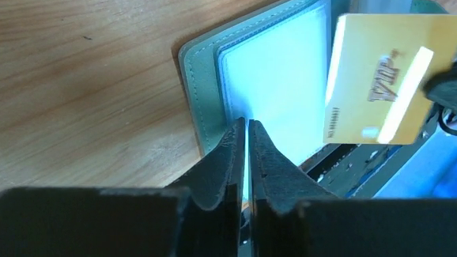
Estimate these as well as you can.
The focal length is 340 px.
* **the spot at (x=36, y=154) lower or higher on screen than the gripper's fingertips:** lower
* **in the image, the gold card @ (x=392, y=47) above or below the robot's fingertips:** above
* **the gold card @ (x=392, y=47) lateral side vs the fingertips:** right
